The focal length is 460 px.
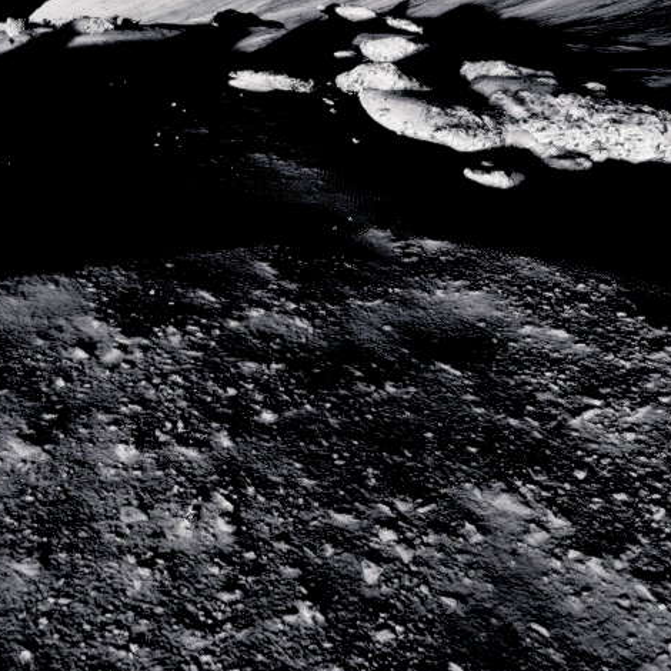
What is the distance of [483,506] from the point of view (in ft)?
5.75

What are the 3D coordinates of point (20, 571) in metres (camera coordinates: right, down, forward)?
(-1.02, 0.77, 1.53)

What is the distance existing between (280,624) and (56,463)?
1066 millimetres

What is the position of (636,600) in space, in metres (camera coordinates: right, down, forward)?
(1.01, 0.89, 1.53)

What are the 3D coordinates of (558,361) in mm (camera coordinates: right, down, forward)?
(1145, 133, 2311)

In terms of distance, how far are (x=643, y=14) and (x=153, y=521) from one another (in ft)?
66.9

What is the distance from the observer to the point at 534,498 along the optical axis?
178cm

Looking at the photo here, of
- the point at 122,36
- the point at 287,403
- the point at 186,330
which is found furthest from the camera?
the point at 122,36

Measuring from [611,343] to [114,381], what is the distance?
2.50 metres

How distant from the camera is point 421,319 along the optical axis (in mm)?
2554

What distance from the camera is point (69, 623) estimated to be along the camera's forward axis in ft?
4.68

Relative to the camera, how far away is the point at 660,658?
4.63 ft

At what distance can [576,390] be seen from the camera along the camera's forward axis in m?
2.18

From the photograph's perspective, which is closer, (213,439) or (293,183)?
(213,439)

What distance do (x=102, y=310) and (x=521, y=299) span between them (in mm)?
2364

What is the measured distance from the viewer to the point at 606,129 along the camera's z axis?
16.2 feet

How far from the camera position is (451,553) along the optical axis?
1620 millimetres

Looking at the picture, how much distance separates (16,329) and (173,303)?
0.76 meters

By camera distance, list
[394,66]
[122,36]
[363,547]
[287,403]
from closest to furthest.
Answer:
[363,547], [287,403], [394,66], [122,36]

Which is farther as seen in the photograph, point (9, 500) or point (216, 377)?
point (216, 377)

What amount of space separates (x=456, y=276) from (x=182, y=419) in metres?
1.81

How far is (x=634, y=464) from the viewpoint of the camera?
6.21ft

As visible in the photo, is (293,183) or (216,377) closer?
(216,377)
